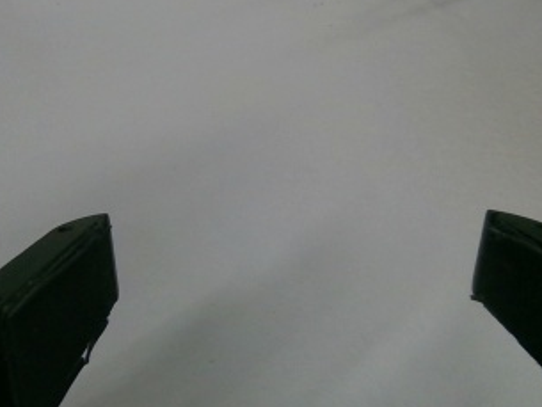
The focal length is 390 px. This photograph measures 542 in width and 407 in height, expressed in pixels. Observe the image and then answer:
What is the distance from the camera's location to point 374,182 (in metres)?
0.188

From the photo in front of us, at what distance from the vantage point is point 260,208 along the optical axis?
16.9 centimetres

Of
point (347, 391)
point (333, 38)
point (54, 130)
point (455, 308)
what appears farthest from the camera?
point (333, 38)

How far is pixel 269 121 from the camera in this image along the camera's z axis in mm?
203

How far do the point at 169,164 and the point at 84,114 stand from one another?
0.177 feet

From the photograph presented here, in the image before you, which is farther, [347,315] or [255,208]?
[255,208]

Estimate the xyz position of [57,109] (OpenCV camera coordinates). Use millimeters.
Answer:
(-107, -47, 187)

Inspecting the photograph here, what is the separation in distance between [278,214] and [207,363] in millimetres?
68

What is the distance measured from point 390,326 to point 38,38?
0.792 feet

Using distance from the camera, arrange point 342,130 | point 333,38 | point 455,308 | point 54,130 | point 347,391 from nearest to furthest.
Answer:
point 347,391, point 455,308, point 54,130, point 342,130, point 333,38

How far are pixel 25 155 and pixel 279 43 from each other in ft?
0.533

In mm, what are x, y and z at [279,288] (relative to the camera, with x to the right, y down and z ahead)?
(3, 33, 148)

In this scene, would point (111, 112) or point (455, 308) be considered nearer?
point (455, 308)

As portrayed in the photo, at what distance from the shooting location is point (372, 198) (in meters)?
0.181

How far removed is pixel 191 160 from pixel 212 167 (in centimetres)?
1.1

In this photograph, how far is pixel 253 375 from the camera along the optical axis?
0.128 m

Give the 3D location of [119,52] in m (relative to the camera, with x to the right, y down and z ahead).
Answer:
(-0.088, -0.088, 0.221)

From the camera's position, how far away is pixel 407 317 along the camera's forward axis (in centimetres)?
14.9

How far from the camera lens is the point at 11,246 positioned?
0.466 feet

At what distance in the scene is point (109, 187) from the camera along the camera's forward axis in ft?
0.538

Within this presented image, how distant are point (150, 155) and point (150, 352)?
90 millimetres

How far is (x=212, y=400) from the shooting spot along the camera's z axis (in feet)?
0.399
